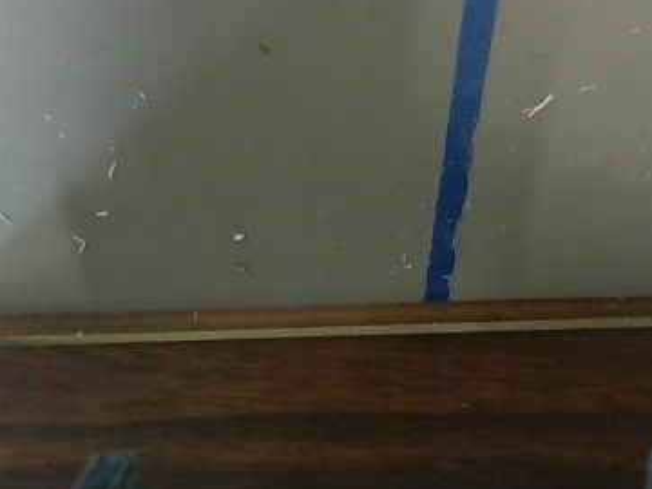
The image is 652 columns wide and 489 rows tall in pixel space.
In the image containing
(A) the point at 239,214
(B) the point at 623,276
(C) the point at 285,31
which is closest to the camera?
(C) the point at 285,31

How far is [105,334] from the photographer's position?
299mm

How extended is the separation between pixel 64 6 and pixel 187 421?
0.130 meters

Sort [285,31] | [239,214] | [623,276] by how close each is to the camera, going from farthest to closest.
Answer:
[623,276]
[239,214]
[285,31]

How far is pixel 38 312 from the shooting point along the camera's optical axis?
309 millimetres

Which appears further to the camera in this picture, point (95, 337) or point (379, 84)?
point (95, 337)

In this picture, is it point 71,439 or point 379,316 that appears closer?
point 71,439

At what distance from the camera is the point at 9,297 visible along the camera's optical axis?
0.305 metres

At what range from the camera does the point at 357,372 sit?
28.6 cm

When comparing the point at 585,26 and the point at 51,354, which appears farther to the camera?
the point at 51,354

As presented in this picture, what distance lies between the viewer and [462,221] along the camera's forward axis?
0.290 meters

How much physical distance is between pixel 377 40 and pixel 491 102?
4.1cm

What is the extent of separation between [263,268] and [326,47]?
8.6 centimetres

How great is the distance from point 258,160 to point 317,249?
0.134 ft

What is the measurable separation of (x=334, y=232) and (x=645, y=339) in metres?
0.116

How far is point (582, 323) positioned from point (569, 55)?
0.100m

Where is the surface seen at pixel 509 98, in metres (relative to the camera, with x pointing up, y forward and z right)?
(0.045, 0.262, 0.057)

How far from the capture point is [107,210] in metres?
0.284

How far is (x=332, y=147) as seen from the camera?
271 mm

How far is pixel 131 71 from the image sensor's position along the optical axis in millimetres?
253

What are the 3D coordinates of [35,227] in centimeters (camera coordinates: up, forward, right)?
(0.6, 28.6, -9.8)

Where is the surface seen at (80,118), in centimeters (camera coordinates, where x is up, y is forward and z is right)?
(3.9, 26.2, -7.6)

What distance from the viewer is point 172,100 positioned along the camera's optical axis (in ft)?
0.851
